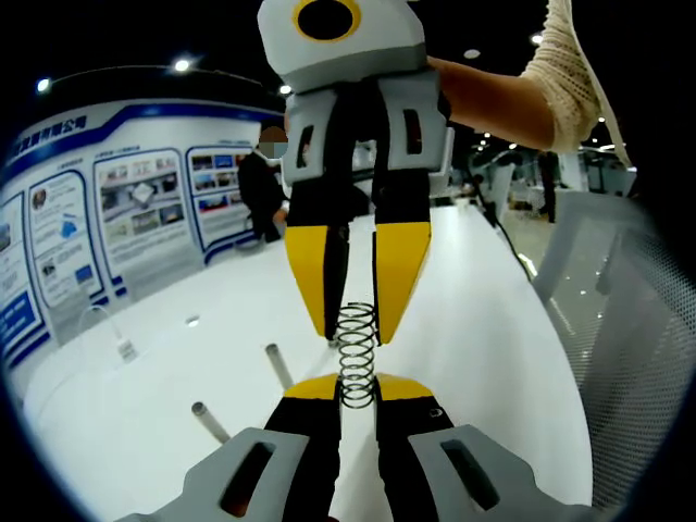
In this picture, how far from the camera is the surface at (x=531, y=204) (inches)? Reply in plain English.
The depth is 148.5 inches.

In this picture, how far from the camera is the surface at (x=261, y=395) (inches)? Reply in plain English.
The depth is 7.4 inches.

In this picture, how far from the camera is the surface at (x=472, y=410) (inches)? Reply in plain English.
The depth is 5.2 inches.

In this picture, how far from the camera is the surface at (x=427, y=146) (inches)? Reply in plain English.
The depth is 3.2 inches.

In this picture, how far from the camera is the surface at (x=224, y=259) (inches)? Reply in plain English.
The depth is 82.7 inches.

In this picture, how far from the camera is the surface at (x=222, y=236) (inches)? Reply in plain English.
The depth is 81.7 inches.

